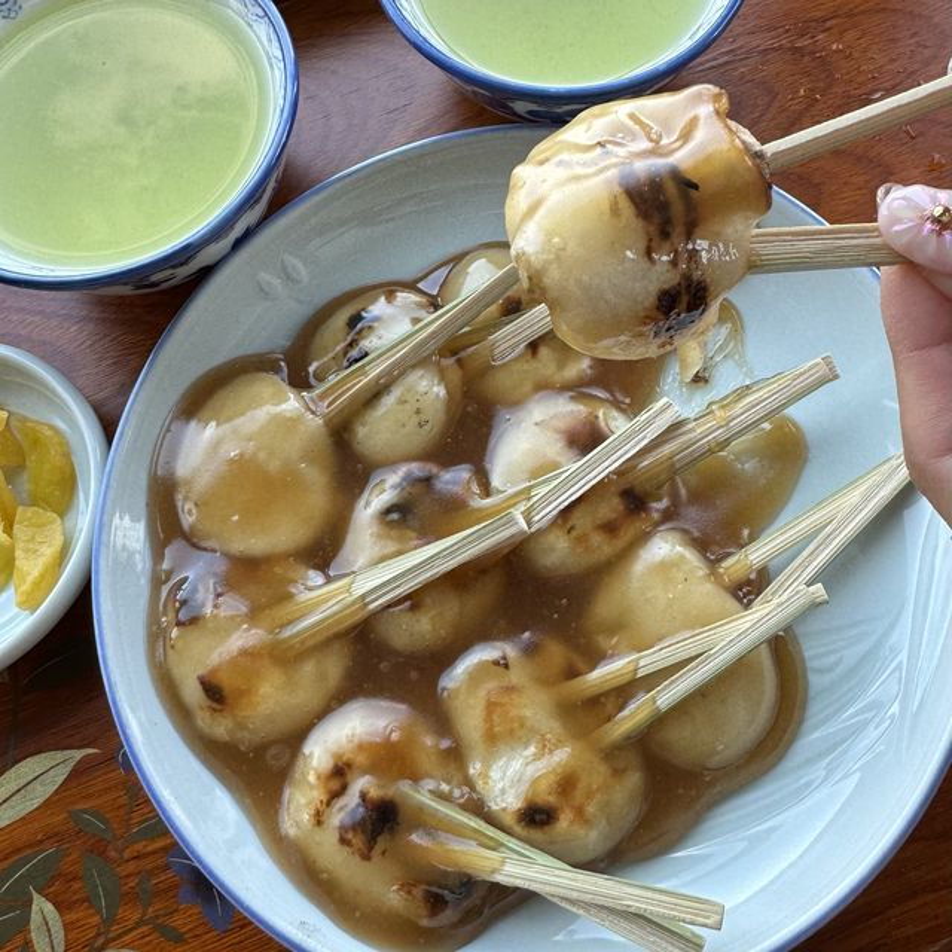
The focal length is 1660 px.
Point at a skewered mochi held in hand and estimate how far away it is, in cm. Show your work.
Position in the image: (637, 220)
Opposite edges: (557, 330), (726, 95)
Apparent size = √((726 − 557)² + (330 − 95)²) = 289 px
Real size ≈ 5.1 cm
Depth = focal length × real size ÷ apparent size = 1660 × 5.1 ÷ 289 = 29.3 cm
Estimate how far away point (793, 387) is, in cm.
35.8
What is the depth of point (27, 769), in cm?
37.4
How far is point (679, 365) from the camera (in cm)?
38.0
